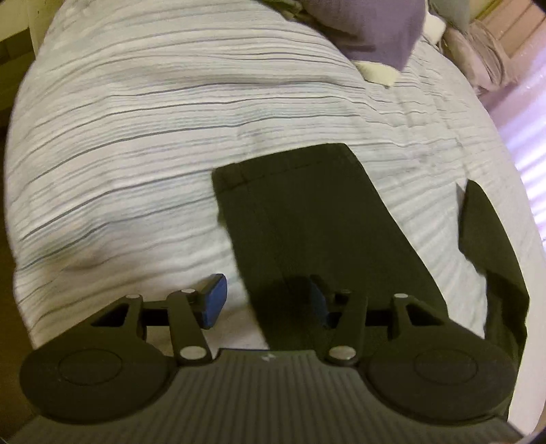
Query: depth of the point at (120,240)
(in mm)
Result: Looks like 125 mm.
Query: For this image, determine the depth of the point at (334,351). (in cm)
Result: Roughly 6.1 cm from the viewpoint.
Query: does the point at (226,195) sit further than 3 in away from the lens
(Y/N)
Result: Y.
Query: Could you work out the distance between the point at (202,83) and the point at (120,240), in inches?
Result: Around 5.0 in.
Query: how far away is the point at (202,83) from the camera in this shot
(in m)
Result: 0.170 m from the camera.
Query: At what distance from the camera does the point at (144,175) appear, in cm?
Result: It's roughly 13.7 cm from the lens.
